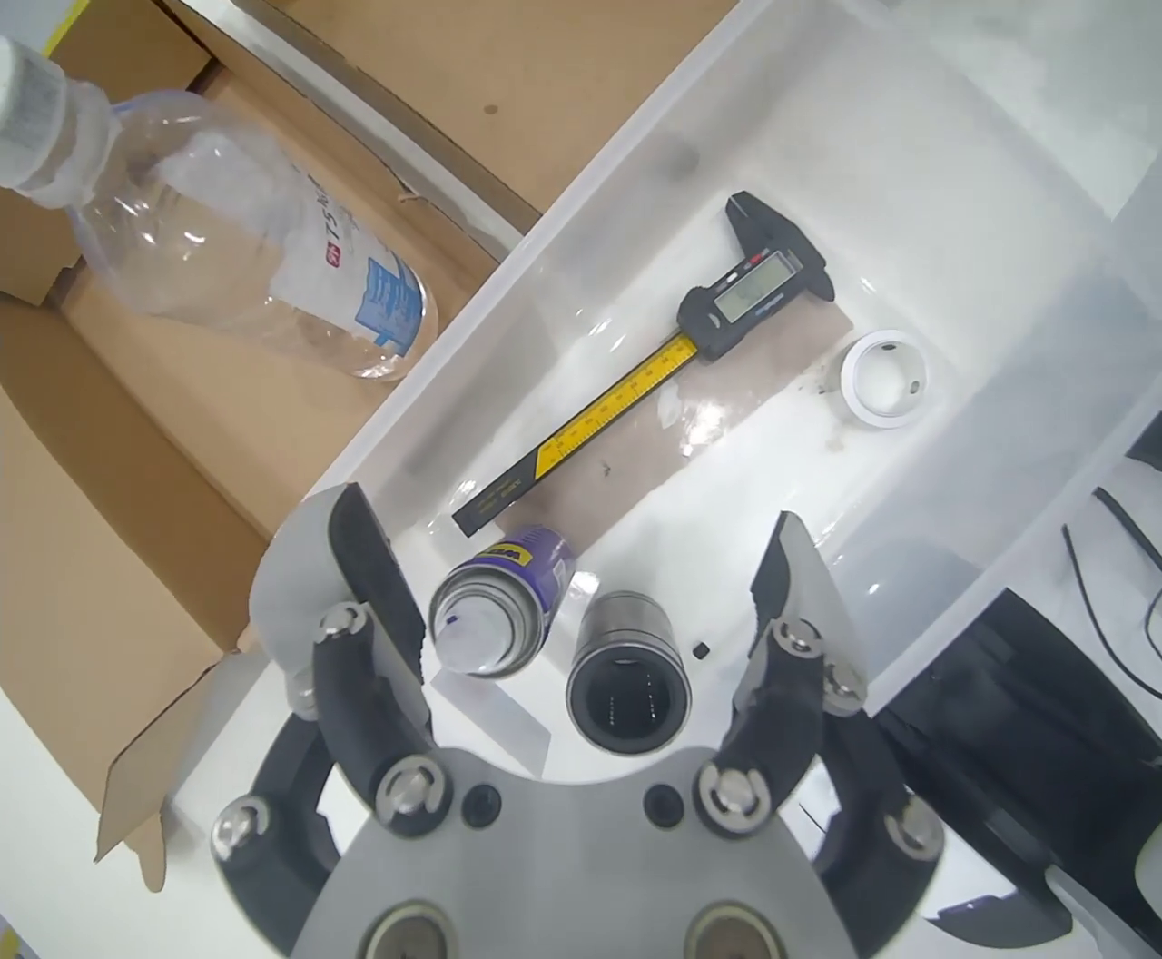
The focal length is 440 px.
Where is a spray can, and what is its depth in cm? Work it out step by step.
Location: (490, 614)
Endpoints: (446, 576), (551, 622)
Size in pixels = sqrt((551 - 446)^2 + (622 - 576)^2) = 115 px
Real size: about 4.1 cm
Depth = focal length * real size / size in pixels = 440 * 4.1 / 115 = 15.7 cm
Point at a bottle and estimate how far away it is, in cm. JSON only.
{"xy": [195, 218], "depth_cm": 11.5}
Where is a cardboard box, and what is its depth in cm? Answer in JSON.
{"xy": [159, 448], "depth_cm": 25.3}
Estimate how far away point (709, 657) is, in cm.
24.0
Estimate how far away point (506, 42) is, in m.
0.231
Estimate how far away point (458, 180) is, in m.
0.239
